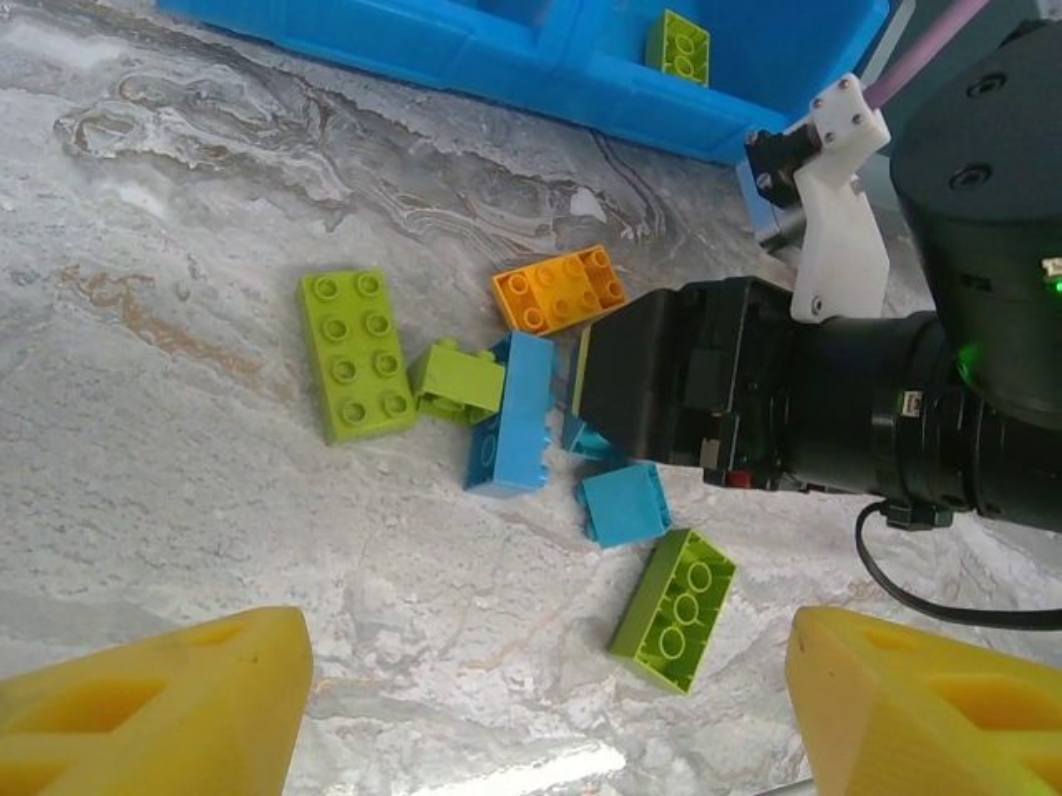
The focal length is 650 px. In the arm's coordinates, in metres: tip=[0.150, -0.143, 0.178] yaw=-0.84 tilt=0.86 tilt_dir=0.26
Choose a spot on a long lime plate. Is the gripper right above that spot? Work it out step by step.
Long lime plate: pixel (355, 354)
Going straight down, the gripper lands at: (332, 614)
Gap right in the image ~ -0.003 m
Gap up in the image ~ 0.094 m
Image right, in the arm's axes = (cos(yaw), sin(yaw)) = (cos(-0.84), sin(-0.84)) = (0.667, -0.745)
Image up, in the arm's axes = (-sin(yaw), cos(yaw)) = (0.745, 0.667)
Move = gap right * image right + gap up * image up = -0.003 * (0.667, -0.745) + 0.094 * (0.745, 0.667) = (0.068, 0.065) m
New position = tip + move = (0.150, -0.143) + (0.068, 0.065) = (0.218, -0.078) m
Length of the move = sqrt(0.068**2 + 0.065**2) = 0.094 m
Lined up (within 0.02 m)? 0.094 >= 0.02, so no
